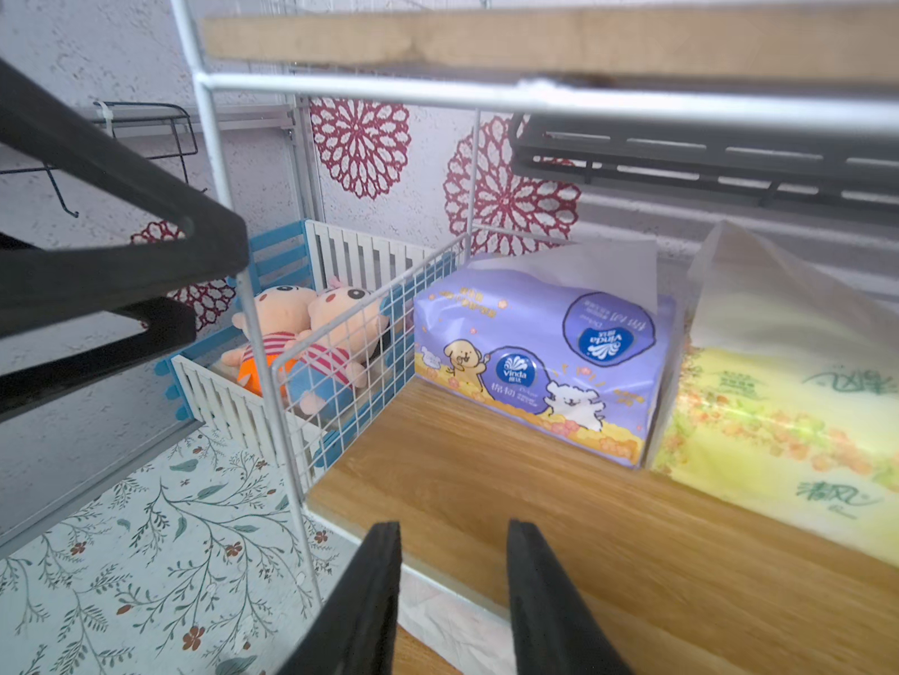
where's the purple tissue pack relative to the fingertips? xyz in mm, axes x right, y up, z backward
52, 39, -96
